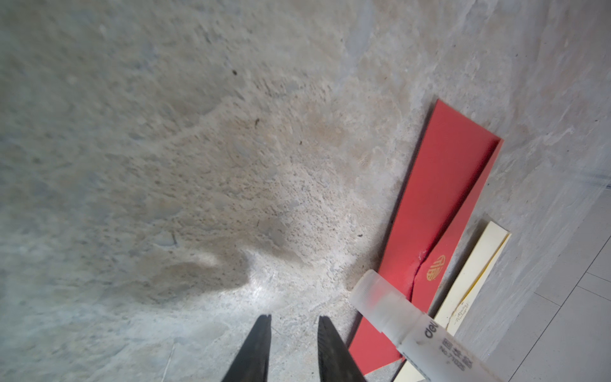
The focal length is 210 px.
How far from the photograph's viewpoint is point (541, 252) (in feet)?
1.341

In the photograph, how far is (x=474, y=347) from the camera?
16.81 inches

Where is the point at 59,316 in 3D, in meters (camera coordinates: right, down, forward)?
(-0.080, 0.036, 0.072)

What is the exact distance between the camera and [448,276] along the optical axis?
229 mm

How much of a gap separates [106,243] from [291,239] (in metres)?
0.072

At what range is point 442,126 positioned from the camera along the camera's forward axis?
0.132m

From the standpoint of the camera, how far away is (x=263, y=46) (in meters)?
0.074

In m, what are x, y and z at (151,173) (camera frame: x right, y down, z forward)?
(-0.048, -0.010, 0.071)

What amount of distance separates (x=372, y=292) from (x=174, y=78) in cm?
13.5

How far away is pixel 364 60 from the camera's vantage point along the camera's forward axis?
94mm

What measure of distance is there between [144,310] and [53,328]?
2.6 cm

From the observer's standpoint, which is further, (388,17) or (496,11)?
(496,11)

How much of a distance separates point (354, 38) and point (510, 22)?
12.3cm

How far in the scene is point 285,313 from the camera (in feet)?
0.409

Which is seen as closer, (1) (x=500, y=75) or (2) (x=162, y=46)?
(2) (x=162, y=46)

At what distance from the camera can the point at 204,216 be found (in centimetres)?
8.4

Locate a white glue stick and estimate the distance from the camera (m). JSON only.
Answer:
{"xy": [393, 310], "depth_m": 0.119}

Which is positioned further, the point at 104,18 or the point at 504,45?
the point at 504,45
